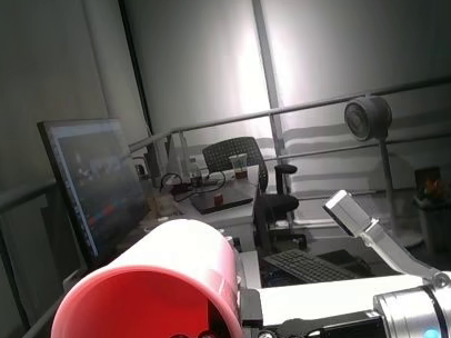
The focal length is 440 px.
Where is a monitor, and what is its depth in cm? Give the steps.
Pixel: (87, 151)
Edges: (76, 120), (119, 242)
Apparent size = sqrt((119 - 76)^2 + (242 - 120)^2) = 129 px
True size: about 36.1 cm
Distance from the camera = focal length * true size / apparent size = 440 * 36.1 / 129 = 123.1 cm
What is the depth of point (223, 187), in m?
2.116
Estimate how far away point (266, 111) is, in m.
3.181
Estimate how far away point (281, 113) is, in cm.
317.6
